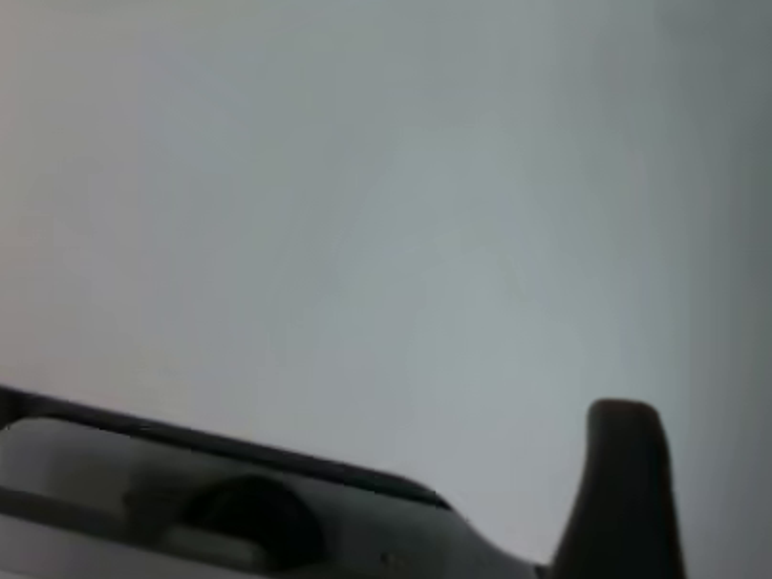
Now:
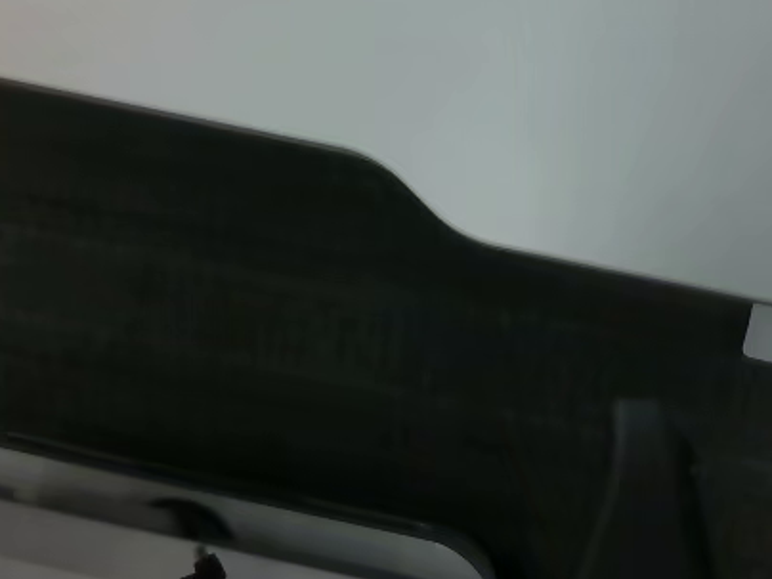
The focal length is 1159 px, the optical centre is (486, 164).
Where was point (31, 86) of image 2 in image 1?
[123, 422]
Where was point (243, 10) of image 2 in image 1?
[307, 359]
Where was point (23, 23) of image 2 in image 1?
[111, 367]
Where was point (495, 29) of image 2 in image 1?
[536, 383]
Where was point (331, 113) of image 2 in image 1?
[389, 455]
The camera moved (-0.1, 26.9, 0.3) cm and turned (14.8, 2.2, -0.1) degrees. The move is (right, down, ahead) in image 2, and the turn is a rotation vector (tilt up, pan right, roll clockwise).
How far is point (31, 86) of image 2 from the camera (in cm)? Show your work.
Same point in image 1: (123, 422)
Lens distortion: small
Without the rotation = (123, 422) rotated by (-14.8, -2.2, 0.1) degrees = (33, 769)
Shift in y = 769 − 86 = 683 px
Pixels from centre = 769 − 164 = 605 px
Depth = (focal length × move down − pixels from centre × move ahead) / shift = (1159 × 26.9 − 605 × 0.3) / 683 = (31177.1 − 181.5) / 683 = 30995.6 / 683 = 45.4 cm
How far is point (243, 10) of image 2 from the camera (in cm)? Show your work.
Same point in image 1: (307, 359)
Lens distortion: small
Without the rotation = (307, 359) rotated by (-14.8, -2.2, 0.1) degrees = (243, 691)
Shift in y = 691 − 10 = 681 px
Pixels from centre = 691 − 164 = 527 px
Depth = (focal length × move down − pixels from centre × move ahead) / shift = (1159 × 26.9 − 527 × 0.3) / 681 = (31177.1 − 158.1) / 681 = 31019 / 681 = 45.5 cm
